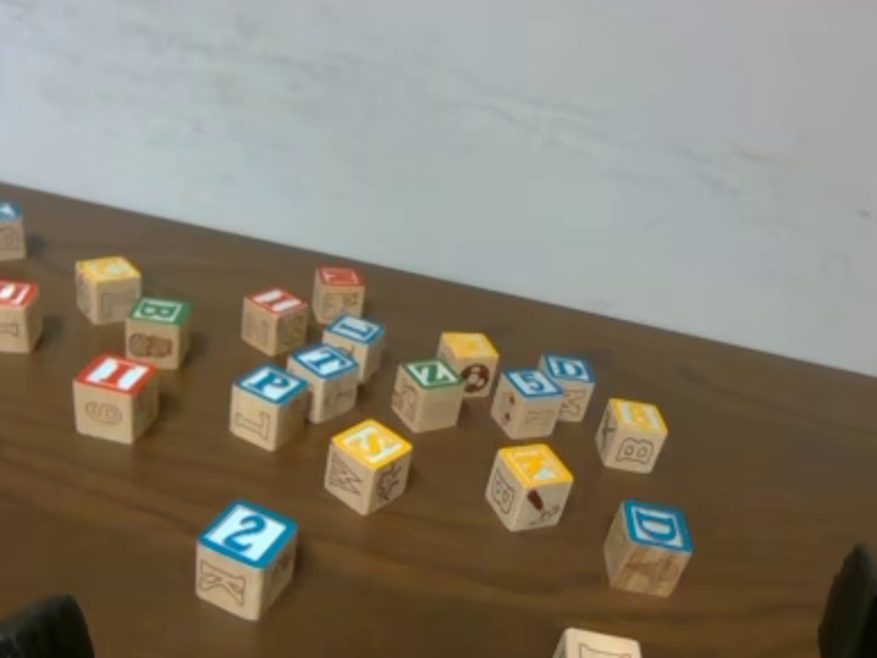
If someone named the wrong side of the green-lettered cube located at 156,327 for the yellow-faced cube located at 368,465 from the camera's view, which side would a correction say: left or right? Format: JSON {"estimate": "right"}
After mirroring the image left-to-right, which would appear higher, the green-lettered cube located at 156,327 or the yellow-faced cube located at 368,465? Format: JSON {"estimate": "the green-lettered cube"}
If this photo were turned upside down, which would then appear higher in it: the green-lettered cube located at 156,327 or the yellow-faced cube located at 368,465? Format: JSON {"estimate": "the yellow-faced cube"}
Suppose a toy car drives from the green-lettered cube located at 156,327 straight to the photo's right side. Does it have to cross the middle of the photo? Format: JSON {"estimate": "yes"}
